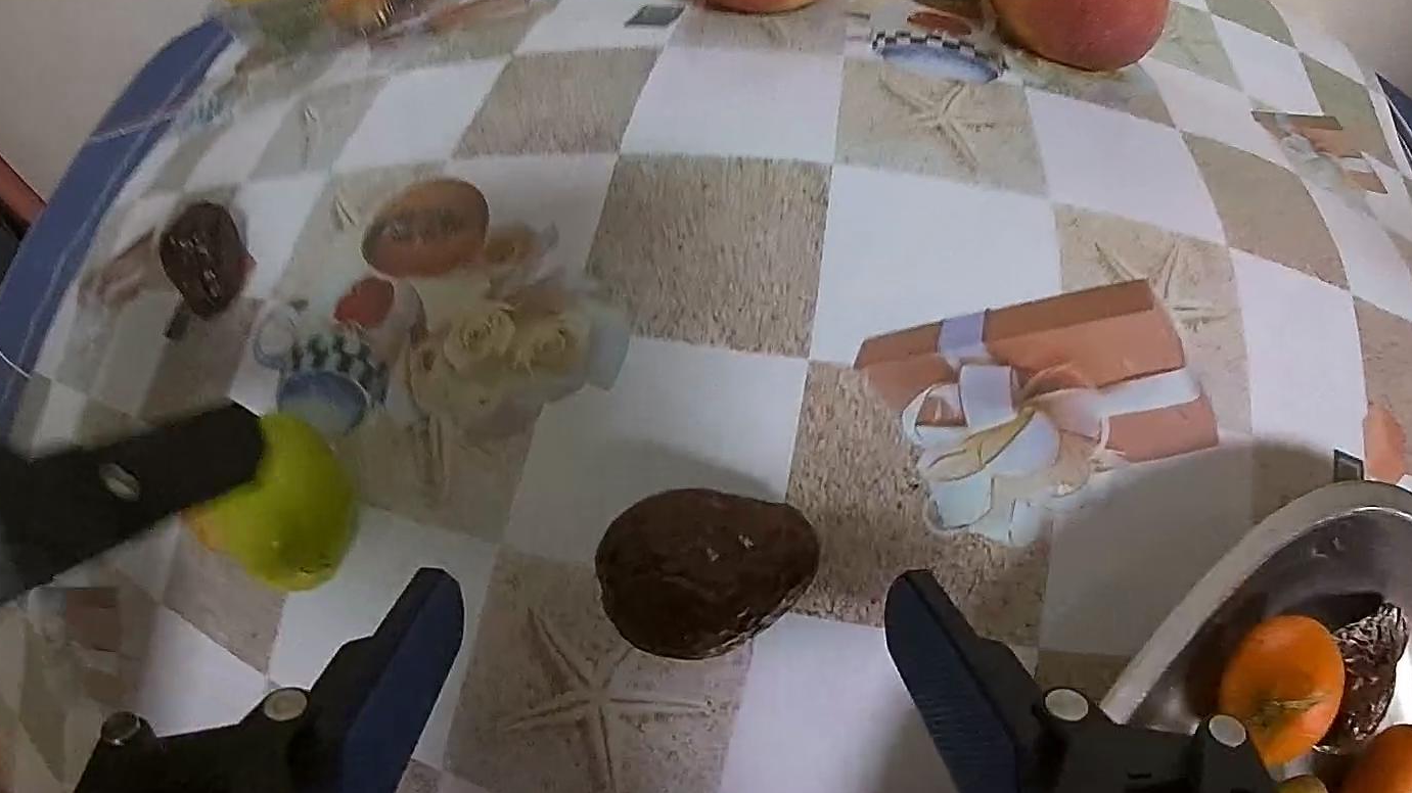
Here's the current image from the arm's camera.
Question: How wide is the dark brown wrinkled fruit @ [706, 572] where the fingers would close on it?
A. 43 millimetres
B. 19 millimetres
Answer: A. 43 millimetres

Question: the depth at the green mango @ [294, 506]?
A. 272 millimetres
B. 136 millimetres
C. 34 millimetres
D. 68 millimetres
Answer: B. 136 millimetres

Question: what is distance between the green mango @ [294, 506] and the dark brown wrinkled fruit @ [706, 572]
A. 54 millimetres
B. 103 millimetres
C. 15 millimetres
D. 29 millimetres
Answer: B. 103 millimetres

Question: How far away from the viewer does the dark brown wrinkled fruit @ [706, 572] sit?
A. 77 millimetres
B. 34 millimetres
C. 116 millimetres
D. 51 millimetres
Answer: C. 116 millimetres

